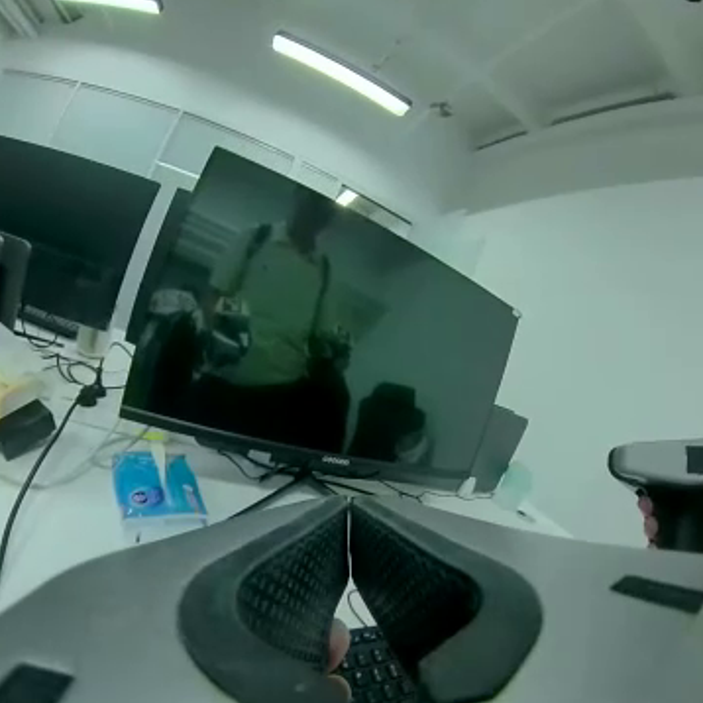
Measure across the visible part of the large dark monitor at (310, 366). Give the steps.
Physical size ≈ 36.9 cm
Edges: (278, 459), (362, 218)
Size in the image = sqrt((362 - 278)^2 + (459 - 218)^2) = 255 px
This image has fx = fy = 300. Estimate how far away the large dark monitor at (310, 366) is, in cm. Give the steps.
Depth = focal length * physical size / size in the image = 300 * 36.9 / 255 = 43.4 cm
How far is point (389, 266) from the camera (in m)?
0.433
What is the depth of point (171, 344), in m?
0.334
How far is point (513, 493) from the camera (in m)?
0.706
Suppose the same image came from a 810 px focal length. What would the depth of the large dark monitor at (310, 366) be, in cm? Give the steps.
Depth = focal length * physical size / size in the image = 810 * 36.9 / 255 = 117.2 cm
